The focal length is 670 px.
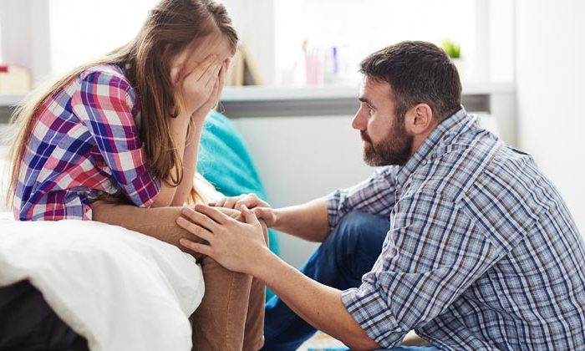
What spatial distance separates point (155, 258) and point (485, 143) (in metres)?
0.67

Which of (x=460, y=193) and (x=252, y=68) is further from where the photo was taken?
(x=252, y=68)

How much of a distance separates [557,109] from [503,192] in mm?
871

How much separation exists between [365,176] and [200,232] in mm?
1190

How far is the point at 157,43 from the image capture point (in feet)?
4.41

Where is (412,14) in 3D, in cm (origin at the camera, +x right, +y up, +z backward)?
(49, 65, -270)

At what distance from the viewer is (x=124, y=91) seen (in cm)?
128

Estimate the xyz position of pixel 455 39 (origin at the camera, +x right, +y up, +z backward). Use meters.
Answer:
(0.67, 0.56, -2.73)

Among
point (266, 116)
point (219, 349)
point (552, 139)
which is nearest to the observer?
point (219, 349)

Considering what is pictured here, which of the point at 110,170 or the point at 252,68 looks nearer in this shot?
the point at 110,170

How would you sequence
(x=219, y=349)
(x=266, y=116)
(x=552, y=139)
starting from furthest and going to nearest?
(x=266, y=116) → (x=552, y=139) → (x=219, y=349)

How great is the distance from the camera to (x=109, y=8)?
265cm

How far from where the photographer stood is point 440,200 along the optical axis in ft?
3.92

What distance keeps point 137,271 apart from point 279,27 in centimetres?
191

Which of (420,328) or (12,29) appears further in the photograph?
(12,29)

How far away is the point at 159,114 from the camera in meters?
1.32

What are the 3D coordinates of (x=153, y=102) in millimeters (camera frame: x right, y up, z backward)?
(-277, 146, -1327)

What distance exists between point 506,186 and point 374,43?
1.59 metres

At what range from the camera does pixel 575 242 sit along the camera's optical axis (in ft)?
4.06

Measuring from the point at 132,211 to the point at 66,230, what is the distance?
317mm

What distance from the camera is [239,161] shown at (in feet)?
6.93

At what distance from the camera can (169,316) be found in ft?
2.87

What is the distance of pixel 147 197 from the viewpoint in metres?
1.32
